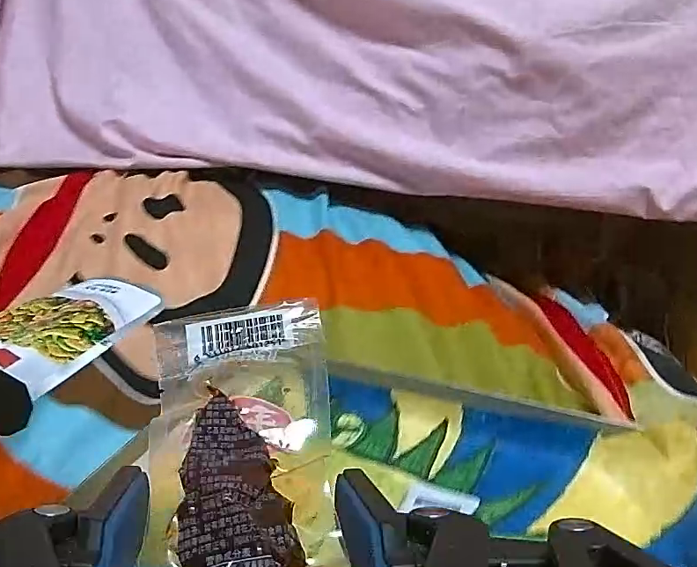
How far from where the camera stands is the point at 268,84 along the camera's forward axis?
0.67 meters

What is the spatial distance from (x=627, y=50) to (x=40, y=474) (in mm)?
589

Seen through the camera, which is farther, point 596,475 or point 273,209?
point 273,209

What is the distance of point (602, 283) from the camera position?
0.76 meters

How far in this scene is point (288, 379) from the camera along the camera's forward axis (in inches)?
6.74

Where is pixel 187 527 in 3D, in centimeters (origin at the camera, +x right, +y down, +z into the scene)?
(-3.2, 4.9, 12.3)

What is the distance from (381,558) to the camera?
9.6cm

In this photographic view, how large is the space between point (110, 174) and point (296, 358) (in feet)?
1.82

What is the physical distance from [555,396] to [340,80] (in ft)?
1.23

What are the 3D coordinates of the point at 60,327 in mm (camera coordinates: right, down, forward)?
(-104, 15, 221)

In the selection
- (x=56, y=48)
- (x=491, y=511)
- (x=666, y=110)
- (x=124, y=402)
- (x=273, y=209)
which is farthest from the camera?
(x=56, y=48)

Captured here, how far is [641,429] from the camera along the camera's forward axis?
1.290 feet

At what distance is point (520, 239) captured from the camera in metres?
0.73

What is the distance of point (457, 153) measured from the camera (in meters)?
0.61

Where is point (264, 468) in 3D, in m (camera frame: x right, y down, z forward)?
(-0.017, 0.039, 0.134)

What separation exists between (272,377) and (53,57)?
0.78 m

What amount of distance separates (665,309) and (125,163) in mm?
636

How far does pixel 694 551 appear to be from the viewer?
11.85 inches

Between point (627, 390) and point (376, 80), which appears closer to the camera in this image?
point (627, 390)

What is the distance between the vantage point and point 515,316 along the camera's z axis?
1.844 feet

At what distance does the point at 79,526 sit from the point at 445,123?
22.37 inches

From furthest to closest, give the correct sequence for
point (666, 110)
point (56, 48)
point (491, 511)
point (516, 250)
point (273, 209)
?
point (56, 48) > point (516, 250) > point (273, 209) > point (666, 110) > point (491, 511)
